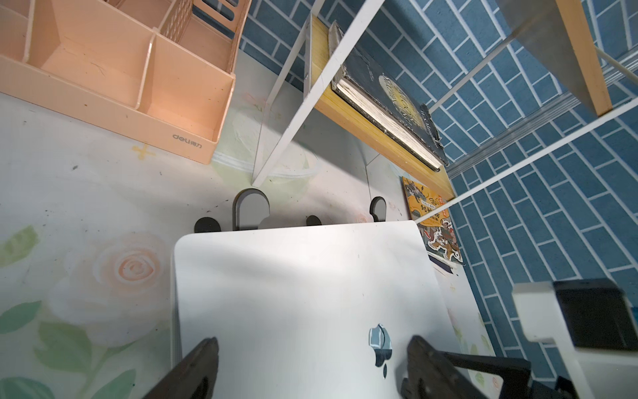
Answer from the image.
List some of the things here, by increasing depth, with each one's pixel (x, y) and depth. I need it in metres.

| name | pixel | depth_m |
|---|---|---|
| silver laptop | [333, 311] | 0.186 |
| black notebook | [362, 82] | 0.259 |
| orange illustrated book | [437, 231] | 0.618 |

